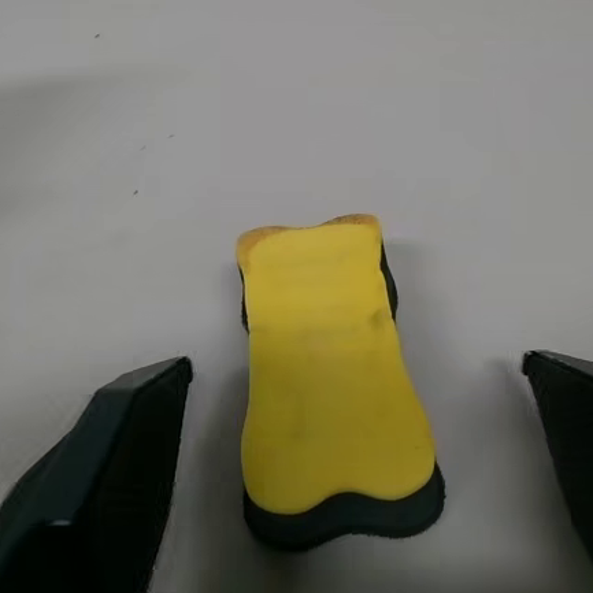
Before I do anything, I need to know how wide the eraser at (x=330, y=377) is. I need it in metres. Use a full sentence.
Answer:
The width of the eraser at (x=330, y=377) is 0.028 metres.
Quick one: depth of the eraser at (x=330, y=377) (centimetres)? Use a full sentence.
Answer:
From the lens, the eraser at (x=330, y=377) is about 9.5 centimetres away.
